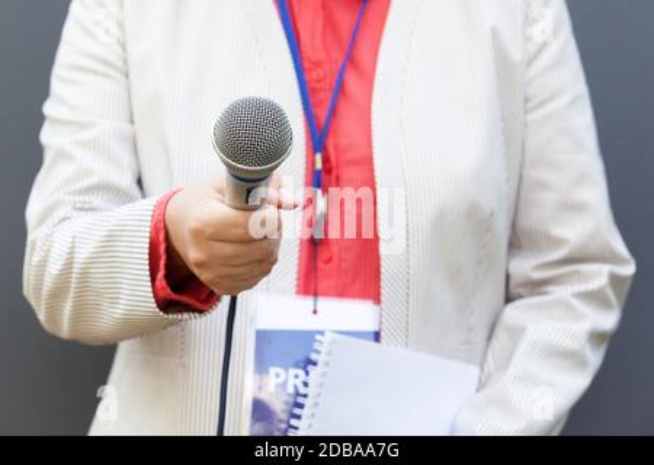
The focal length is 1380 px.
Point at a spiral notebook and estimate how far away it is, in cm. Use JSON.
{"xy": [380, 391], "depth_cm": 114.7}
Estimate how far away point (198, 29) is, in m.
1.18
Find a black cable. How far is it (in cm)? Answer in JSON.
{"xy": [225, 365], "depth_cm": 96.3}
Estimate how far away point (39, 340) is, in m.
1.50
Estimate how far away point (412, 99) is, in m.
1.18
